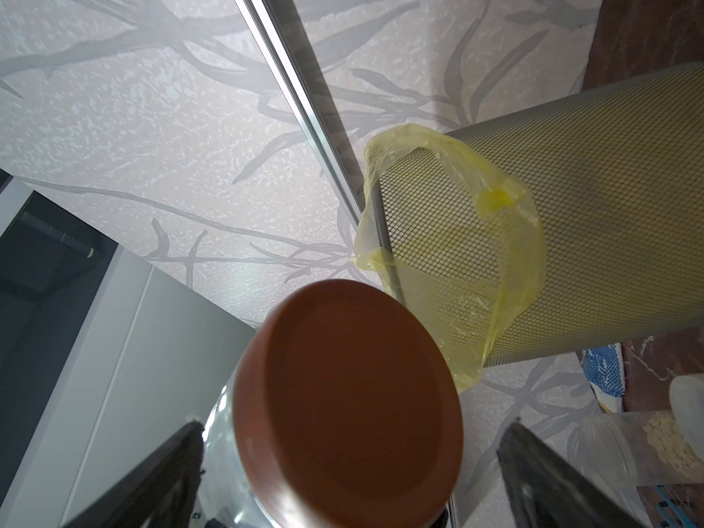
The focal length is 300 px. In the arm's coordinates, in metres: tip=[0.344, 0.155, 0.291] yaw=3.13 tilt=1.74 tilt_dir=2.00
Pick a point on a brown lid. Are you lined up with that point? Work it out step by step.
Brown lid: at (349, 416)
Spot straight below the gripper: (380, 433)
Error right in the picture ≈ -0.008 m
Error up in the picture ≈ -0.003 m
Picture right, in the arm's axes = (cos(yaw), sin(yaw)) = (cos(3.13), sin(3.13)) = (-1.000, 0.012)
Picture up, in the arm's axes = (-sin(yaw), cos(yaw)) = (-0.012, -1.000)
Move = error right × picture right + error up × picture up = -0.008 × (-1.000, 0.012) + (-0.003) × (-0.012, -1.000) = (0.008, 0.003) m
Goal = tip + move = (0.344, 0.155) + (0.008, 0.003) = (0.352, 0.158) m
Distance to move = √(0.008² + 0.003²) = 0.009 m
Lined up (within 0.02 m)? 0.009 < 0.02, so yes
